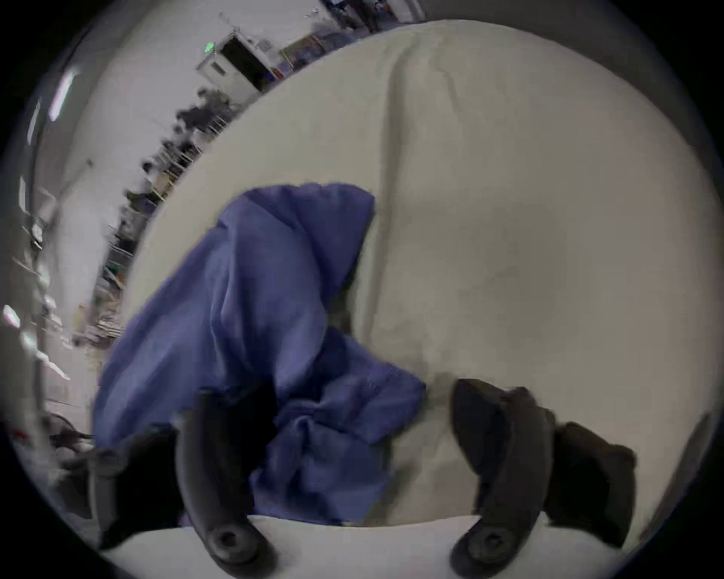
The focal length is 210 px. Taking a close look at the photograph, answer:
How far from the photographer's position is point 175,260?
380 millimetres
